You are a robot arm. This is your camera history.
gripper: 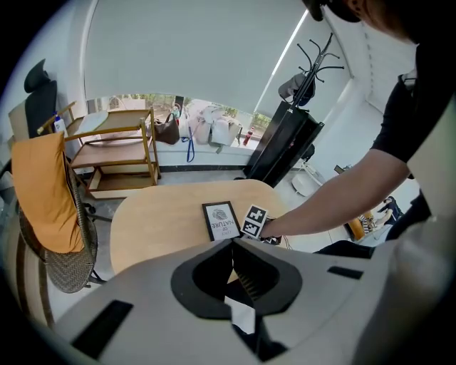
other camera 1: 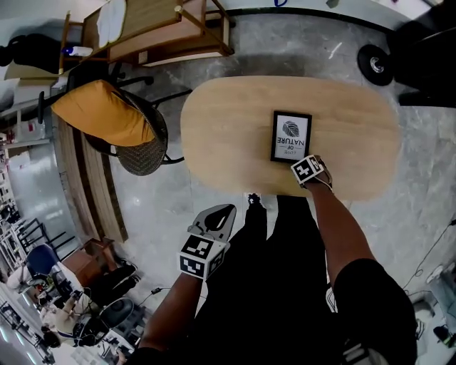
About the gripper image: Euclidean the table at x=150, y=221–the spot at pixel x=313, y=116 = 247.6cm.
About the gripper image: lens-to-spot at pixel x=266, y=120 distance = 148.6cm.
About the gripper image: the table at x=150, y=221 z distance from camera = 36.6cm.
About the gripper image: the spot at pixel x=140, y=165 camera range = 86.4cm.
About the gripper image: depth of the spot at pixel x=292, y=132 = 88.2cm.
